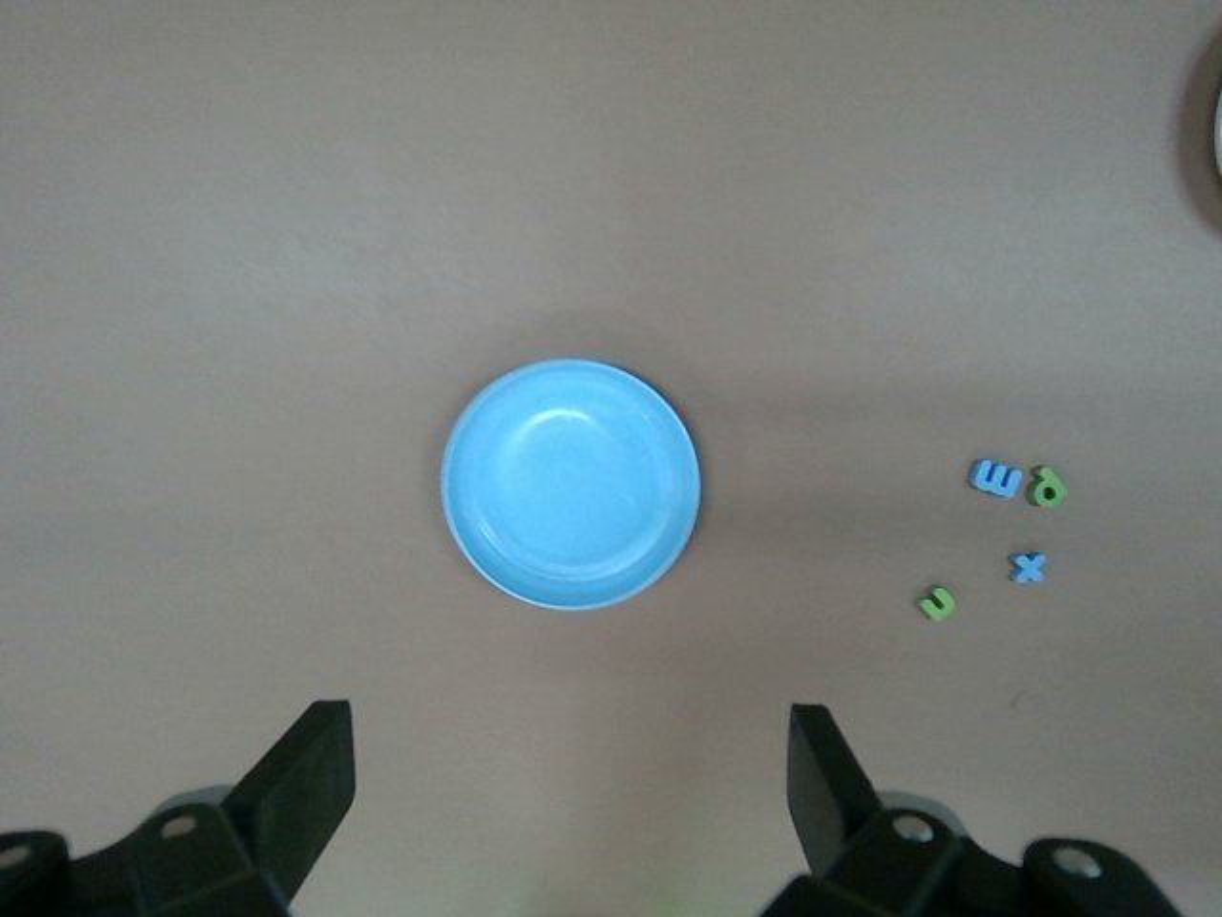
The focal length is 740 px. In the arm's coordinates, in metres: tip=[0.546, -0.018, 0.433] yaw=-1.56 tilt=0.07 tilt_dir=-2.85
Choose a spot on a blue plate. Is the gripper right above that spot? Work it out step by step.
Blue plate: at (569, 472)
Going straight down, the gripper lands at: (594, 462)
Error right in the image ≈ -0.020 m
Error up in the image ≈ -0.008 m
Image right, in the arm's axes = (cos(yaw), sin(yaw)) = (cos(-1.56), sin(-1.56)) = (0.011, -1.000)
Image up, in the arm's axes = (-sin(yaw), cos(yaw)) = (1.000, 0.011)
Move = error right × image right + error up × image up = -0.020 × (0.011, -1.000) + (-0.008) × (1.000, 0.011) = (-0.008, 0.020) m
New position = tip + move = (0.546, -0.018) + (-0.008, 0.020) = (0.538, 0.002) m
Distance to move = √((-0.008)² + 0.020²) = 0.022 m
Lined up (within 0.02 m)? 0.022 ≥ 0.02, so no
